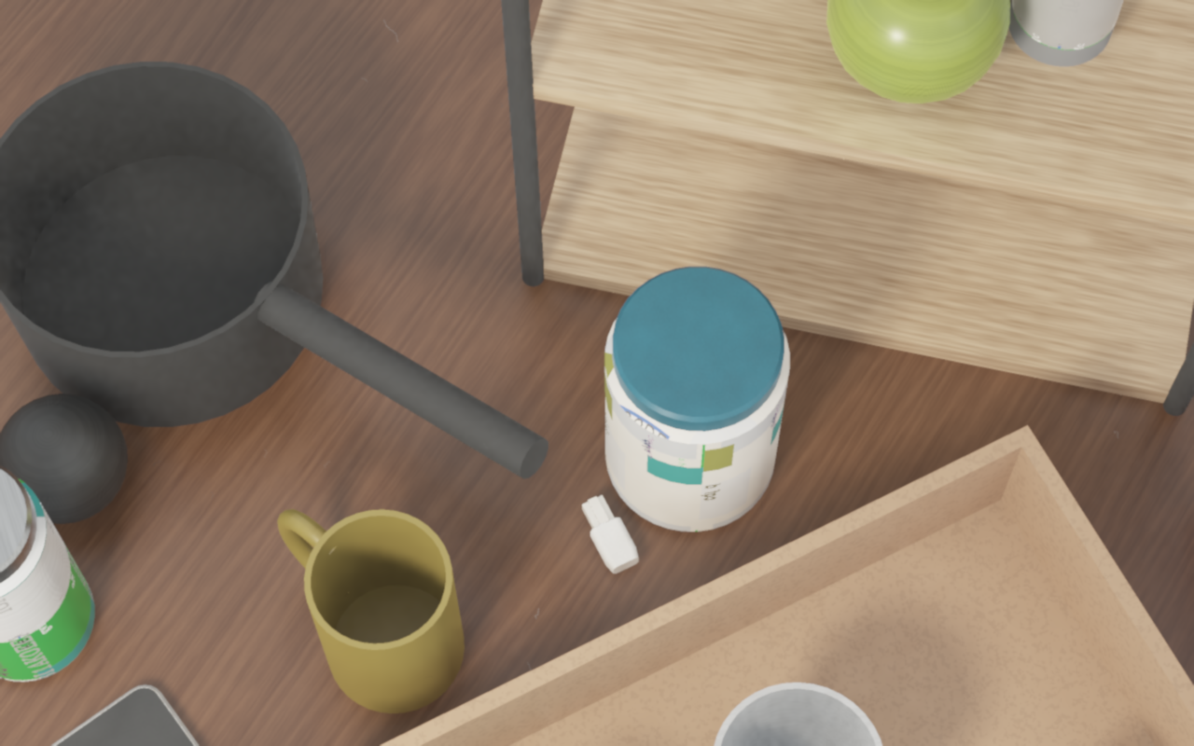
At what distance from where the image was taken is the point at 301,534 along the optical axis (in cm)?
120.0

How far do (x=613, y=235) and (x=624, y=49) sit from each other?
192mm

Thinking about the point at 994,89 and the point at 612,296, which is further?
the point at 612,296

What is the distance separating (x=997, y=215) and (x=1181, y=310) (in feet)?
0.362

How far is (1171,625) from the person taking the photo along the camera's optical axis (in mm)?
1271

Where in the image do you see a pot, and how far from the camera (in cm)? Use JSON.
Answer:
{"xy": [182, 251], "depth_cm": 135.7}

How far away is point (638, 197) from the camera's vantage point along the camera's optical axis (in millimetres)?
1359

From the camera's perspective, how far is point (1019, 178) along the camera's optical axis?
1.144m

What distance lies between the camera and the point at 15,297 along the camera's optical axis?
4.350 feet

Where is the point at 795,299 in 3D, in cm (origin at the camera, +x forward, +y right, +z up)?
(133.3, 10.6, 3.9)

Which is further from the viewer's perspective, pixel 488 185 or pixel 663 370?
pixel 488 185

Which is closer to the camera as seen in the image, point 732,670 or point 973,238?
point 732,670

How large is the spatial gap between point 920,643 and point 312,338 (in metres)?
0.343

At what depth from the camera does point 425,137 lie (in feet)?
4.560

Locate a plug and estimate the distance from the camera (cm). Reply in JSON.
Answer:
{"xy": [610, 535], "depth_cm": 128.0}

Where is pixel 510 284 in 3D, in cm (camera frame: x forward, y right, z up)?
(135.2, -4.7, 4.8)

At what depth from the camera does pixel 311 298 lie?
51.81 inches

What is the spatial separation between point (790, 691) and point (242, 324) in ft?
1.073

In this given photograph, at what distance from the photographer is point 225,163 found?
1379mm
